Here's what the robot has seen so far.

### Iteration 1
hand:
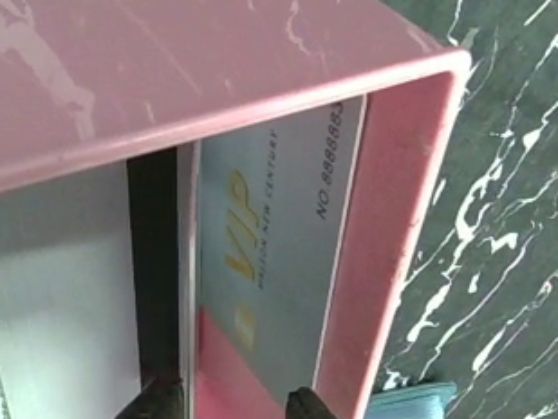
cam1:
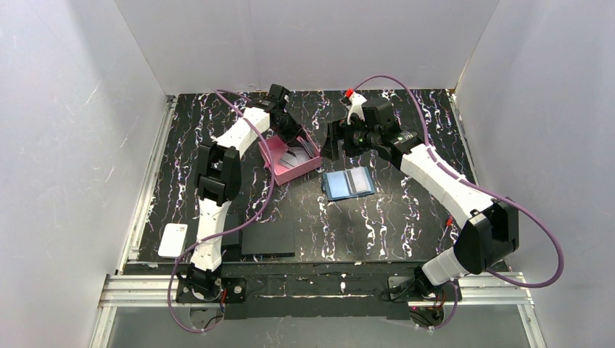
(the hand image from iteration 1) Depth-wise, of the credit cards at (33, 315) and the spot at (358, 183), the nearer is the spot at (358, 183).
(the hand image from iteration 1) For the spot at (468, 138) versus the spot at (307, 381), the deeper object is the spot at (468, 138).

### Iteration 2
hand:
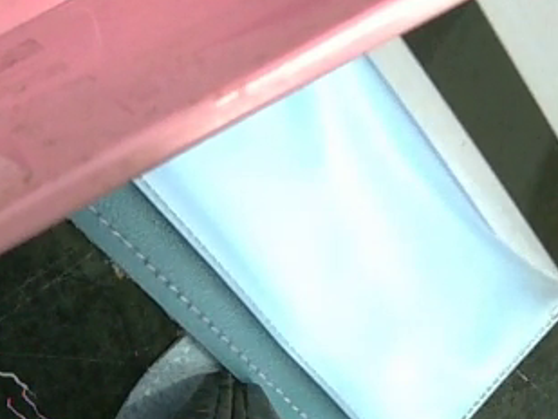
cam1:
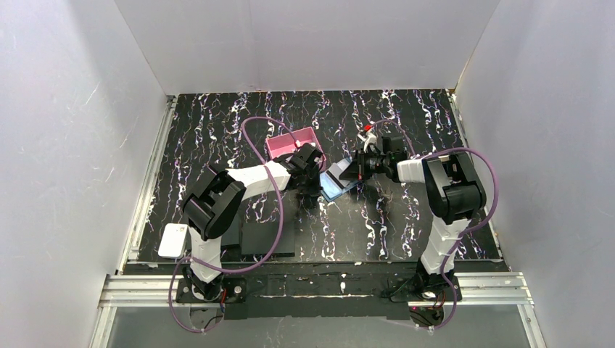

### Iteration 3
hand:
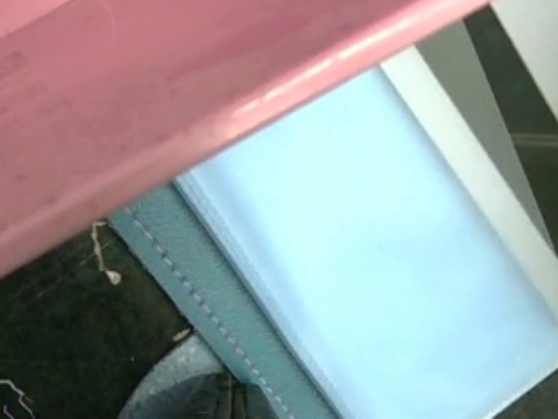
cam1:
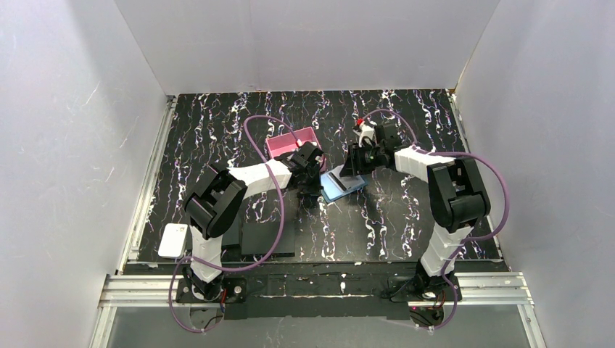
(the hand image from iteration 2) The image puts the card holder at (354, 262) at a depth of 143 mm.
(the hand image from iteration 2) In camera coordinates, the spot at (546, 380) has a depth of 185 mm.
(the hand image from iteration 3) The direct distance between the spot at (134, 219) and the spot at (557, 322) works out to 91 mm.
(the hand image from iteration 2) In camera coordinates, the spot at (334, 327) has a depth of 145 mm.
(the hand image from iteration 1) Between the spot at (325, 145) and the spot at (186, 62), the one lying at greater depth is the spot at (325, 145).
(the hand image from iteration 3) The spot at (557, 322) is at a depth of 163 mm.
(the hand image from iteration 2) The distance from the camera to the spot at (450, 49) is 132 mm.
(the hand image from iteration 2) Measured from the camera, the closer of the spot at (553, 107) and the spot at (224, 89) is the spot at (224, 89).
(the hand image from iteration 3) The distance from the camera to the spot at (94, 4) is 105 mm.
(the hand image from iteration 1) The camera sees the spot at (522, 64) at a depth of 241 mm.
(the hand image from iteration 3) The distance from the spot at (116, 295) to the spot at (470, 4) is 92 mm.
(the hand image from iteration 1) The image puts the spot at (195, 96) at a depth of 93 mm.
